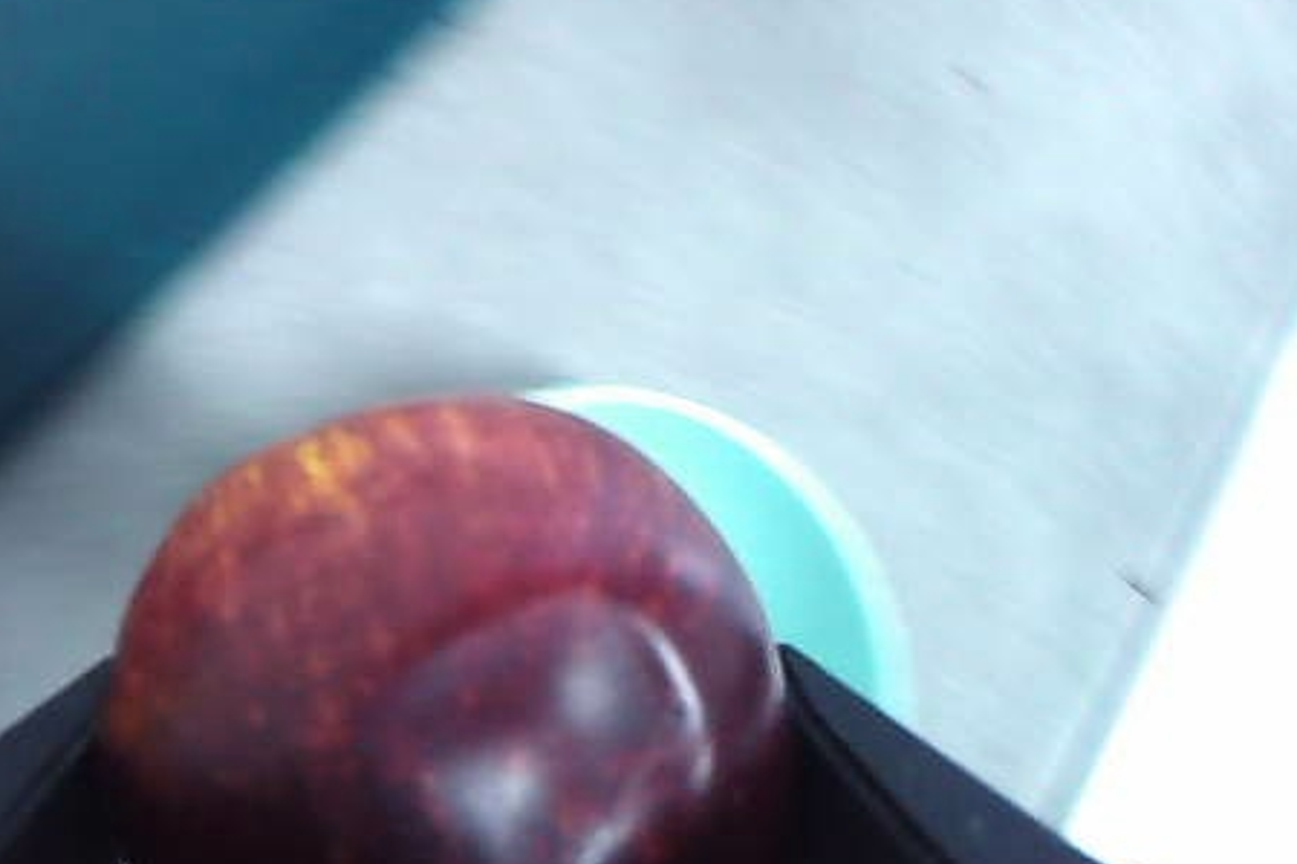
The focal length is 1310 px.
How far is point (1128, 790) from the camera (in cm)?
34.3
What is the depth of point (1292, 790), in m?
0.356
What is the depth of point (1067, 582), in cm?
35.9
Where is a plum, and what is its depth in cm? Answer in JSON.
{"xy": [449, 735], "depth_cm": 9.1}
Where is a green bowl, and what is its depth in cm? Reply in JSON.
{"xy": [821, 547], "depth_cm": 29.0}
